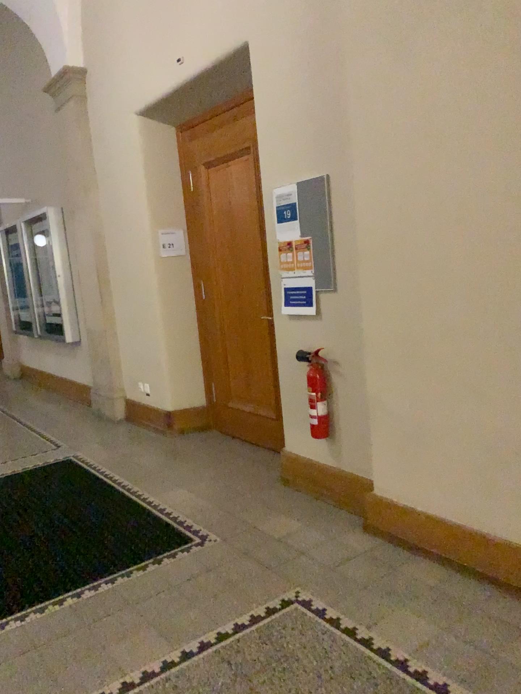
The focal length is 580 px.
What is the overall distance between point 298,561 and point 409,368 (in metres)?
1.04

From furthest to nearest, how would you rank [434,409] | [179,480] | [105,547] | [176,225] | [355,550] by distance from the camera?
[176,225] → [179,480] → [105,547] → [355,550] → [434,409]

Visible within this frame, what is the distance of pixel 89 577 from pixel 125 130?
3.51 metres

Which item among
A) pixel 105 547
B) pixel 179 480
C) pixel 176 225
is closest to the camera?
pixel 105 547

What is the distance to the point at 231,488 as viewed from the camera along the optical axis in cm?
368

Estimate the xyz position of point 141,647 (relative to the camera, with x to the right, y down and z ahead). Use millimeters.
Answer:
(-444, 1161, 2172)

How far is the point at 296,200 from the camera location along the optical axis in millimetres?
3211

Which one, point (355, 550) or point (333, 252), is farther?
point (333, 252)

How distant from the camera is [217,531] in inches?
121

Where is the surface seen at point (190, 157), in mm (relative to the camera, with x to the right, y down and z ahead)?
(-570, -1497, 4746)

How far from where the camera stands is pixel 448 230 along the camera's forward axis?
233cm

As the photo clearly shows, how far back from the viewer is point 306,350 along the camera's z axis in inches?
130

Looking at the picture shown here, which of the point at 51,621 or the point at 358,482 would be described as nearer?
the point at 51,621

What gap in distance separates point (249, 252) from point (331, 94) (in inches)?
58.9

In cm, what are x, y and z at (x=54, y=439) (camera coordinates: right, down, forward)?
(-177, 86, 498)

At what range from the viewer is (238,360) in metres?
4.53

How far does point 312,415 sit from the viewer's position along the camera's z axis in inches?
132

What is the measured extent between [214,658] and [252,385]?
8.12 feet

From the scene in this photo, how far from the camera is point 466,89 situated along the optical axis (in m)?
2.17

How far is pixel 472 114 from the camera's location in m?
2.16

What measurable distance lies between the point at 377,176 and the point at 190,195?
99.3 inches

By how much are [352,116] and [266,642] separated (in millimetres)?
2254

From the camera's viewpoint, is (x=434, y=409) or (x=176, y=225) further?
(x=176, y=225)
